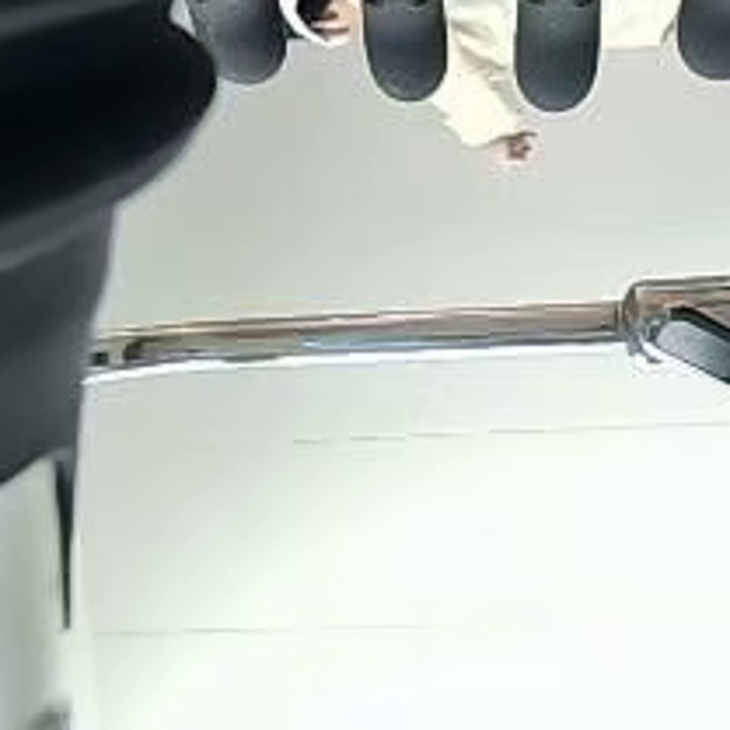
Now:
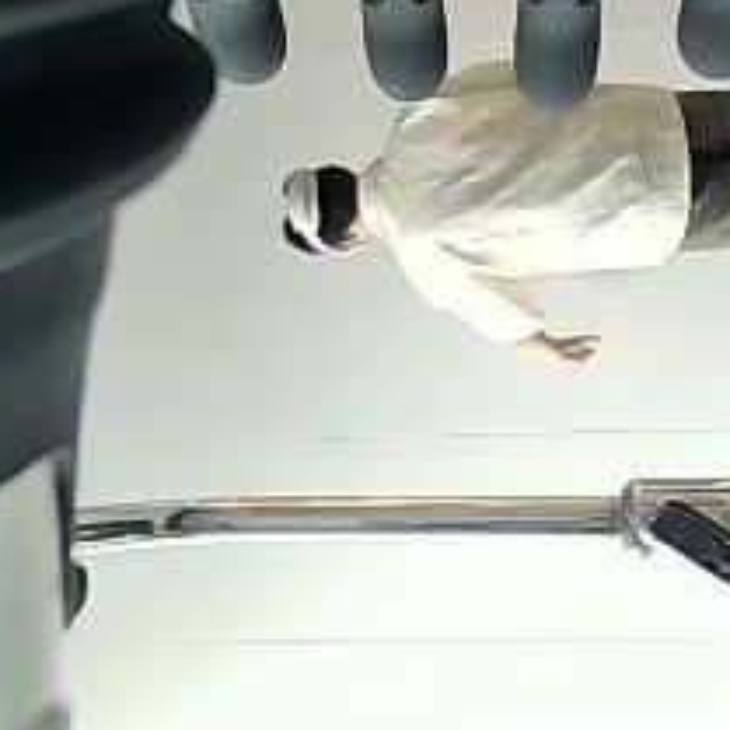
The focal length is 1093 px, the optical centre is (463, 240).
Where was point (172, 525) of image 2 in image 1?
[142, 356]
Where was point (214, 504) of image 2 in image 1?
[185, 332]
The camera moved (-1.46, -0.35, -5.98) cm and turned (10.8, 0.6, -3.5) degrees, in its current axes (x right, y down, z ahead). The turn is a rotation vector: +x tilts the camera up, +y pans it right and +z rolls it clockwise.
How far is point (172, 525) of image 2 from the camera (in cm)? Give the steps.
Match in image 1: (142, 356)
Lens distortion: small
With the camera's turn undone = (142, 356) rotated by (-10.8, -0.6, 3.5) degrees = (104, 550)
Shift in x = 104 - 172 = -68 px
Pixels from centre = 104 - 463 = -359 px
Depth = (focal length * move right - pixels from centre * move ahead) / shift = (1093 * (-1.46) - (-359) * (-5.98)) / (-68) = (-1595.78 - 2146.82) / (-68) = -3742.6 / (-68) = 55.0 cm
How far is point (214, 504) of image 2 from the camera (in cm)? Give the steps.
Match in image 1: (185, 332)
Lens distortion: small
With the camera's turn undone = (185, 332) rotated by (-10.8, -0.6, 3.5) degrees = (152, 527)
Shift in x = 152 - 214 = -62 px
Pixels from centre = 152 - 463 = -311 px
Depth = (focal length * move right - pixels from centre * move ahead) / shift = (1093 * (-1.46) - (-311) * (-5.98)) / (-62) = (-1595.78 - 1859.78) / (-62) = -3455.56 / (-62) = 55.7 cm
